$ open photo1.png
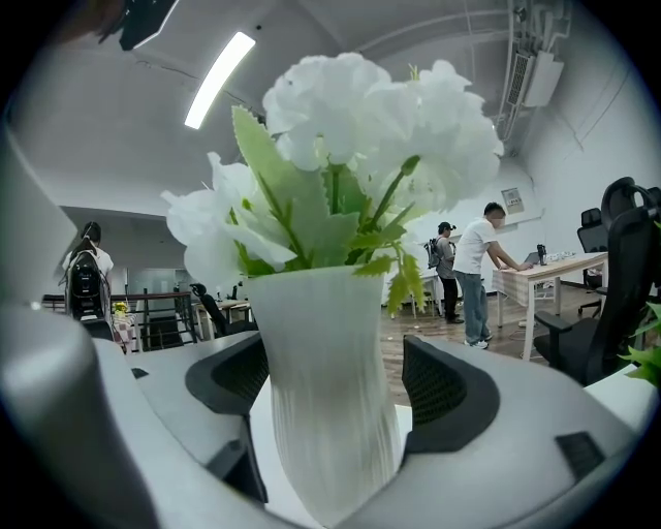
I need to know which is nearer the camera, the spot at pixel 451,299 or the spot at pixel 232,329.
The spot at pixel 232,329.
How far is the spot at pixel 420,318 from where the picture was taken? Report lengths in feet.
8.6 ft.
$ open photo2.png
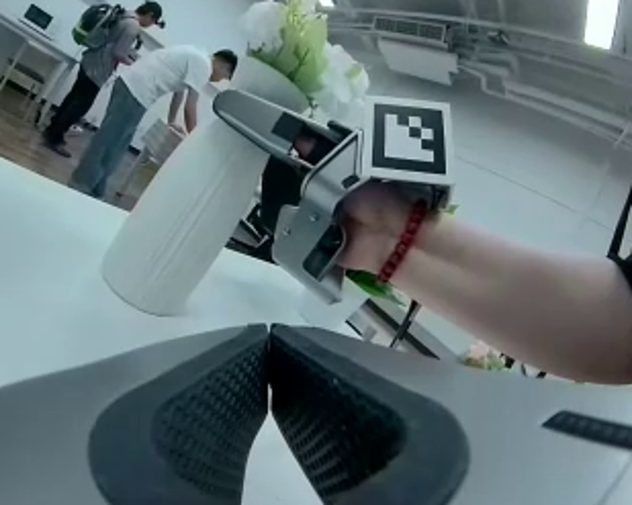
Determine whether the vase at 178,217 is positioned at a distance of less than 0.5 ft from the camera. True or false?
False.
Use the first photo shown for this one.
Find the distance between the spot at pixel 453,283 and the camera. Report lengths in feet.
7.5 ft.
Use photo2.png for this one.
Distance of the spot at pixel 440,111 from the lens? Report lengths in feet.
0.7 ft.
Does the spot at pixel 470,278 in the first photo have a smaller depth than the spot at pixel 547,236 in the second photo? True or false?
True.
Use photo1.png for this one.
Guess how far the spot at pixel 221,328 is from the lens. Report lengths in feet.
5.7 ft.
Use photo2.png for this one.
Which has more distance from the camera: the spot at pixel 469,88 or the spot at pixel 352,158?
The spot at pixel 469,88.
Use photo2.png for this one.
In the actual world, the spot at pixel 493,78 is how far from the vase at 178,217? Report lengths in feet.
11.4 ft.
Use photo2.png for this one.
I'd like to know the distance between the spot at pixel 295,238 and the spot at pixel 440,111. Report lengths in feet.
0.5 ft.
